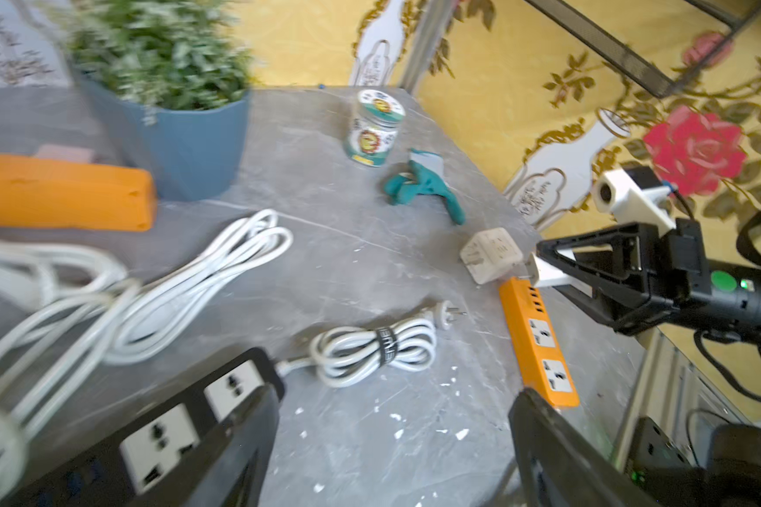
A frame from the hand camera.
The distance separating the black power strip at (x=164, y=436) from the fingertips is 19.7cm.
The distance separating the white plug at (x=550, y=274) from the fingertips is 19.9cm.
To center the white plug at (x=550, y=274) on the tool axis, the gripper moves 13.3cm right and 4.6cm down.
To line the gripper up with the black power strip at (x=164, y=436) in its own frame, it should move 15.2cm left and 11.2cm down.
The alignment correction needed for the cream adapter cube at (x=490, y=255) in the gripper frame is 13.7cm right and 11.3cm down.
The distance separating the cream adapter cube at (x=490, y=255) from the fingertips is 33.6cm.
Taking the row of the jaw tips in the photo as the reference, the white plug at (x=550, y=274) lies above it.
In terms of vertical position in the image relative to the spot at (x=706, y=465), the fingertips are further up.
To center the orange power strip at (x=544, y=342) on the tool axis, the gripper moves 19.9cm right and 19.4cm down.
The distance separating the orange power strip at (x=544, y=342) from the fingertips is 35.2cm.
